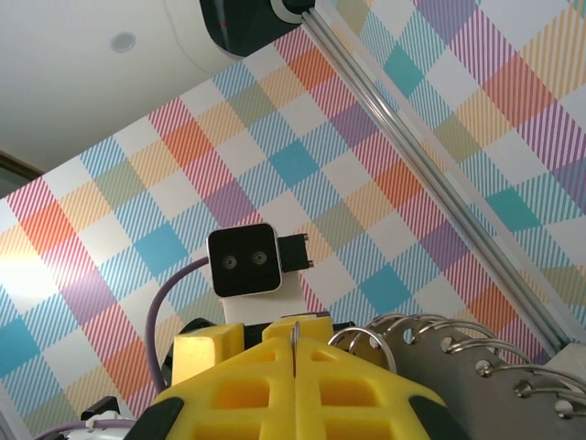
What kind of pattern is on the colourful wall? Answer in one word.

Checkered

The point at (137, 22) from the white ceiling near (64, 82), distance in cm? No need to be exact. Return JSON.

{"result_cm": 50}

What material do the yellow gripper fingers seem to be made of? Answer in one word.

Plastic

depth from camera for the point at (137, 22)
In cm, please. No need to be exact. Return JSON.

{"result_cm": 189}

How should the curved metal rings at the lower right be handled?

Handle them gently and avoid catching or bending the rings.

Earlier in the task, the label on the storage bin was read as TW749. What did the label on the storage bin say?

The label on the storage bin said TW749.

